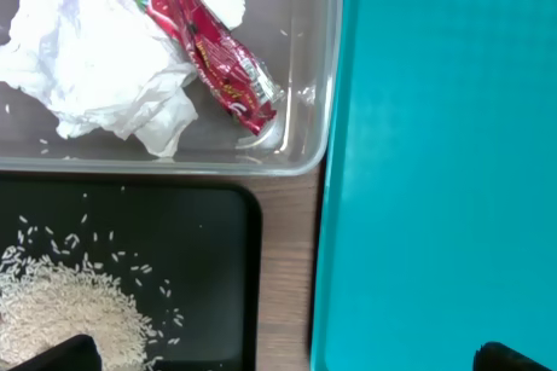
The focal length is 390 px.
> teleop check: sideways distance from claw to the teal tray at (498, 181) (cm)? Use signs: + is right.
+17.9
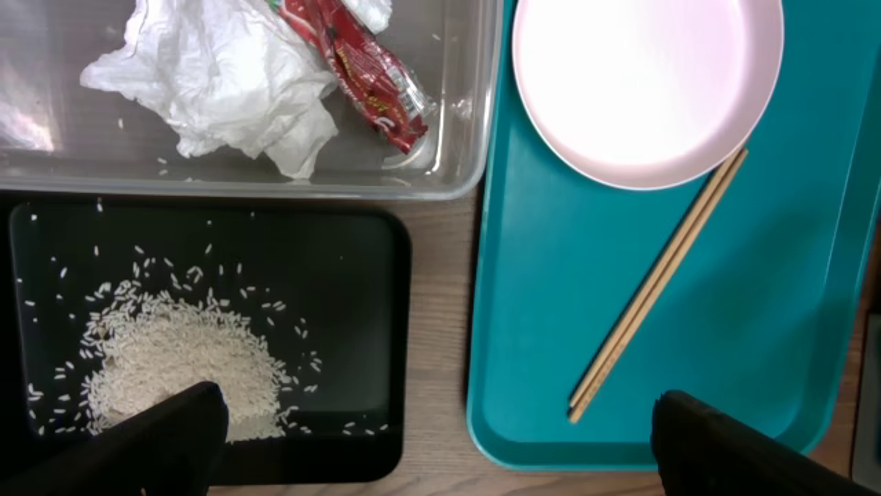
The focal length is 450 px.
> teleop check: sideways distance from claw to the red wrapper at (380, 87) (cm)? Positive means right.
-3.6
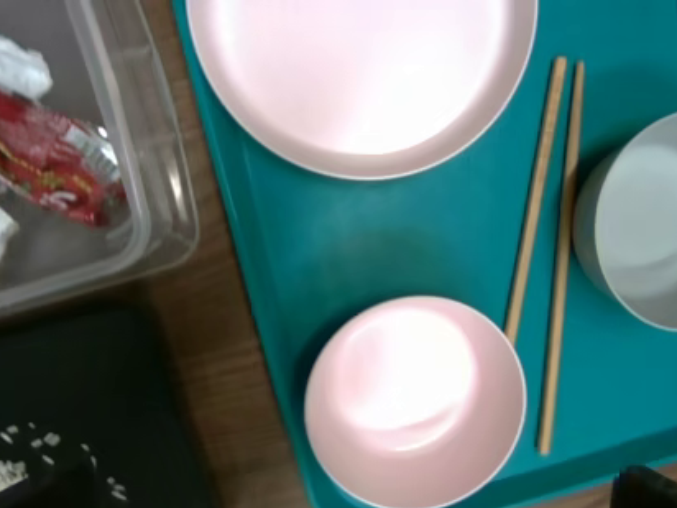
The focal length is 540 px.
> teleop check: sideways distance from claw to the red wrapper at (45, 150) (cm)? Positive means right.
-15.6
